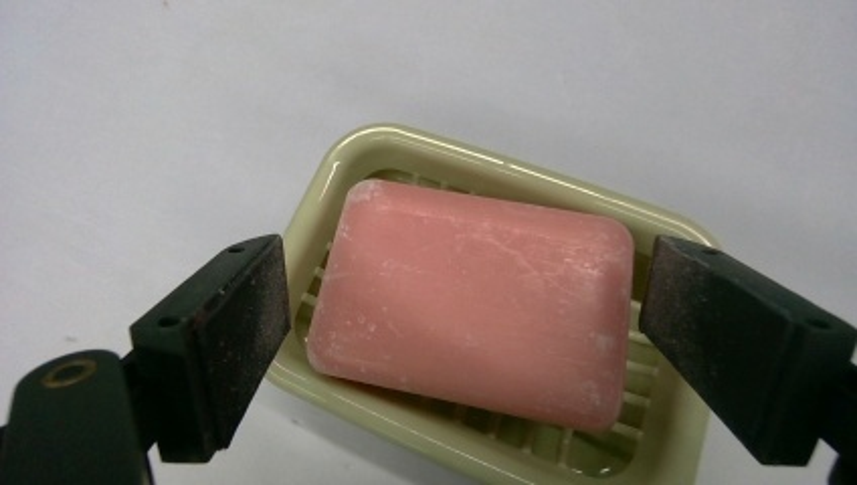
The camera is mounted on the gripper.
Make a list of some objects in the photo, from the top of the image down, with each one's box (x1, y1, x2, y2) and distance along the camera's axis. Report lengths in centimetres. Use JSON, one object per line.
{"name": "green soap dish", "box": [267, 125, 716, 485], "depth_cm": 10.8}
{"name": "pink soap bar", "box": [307, 180, 633, 430], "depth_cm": 10.5}

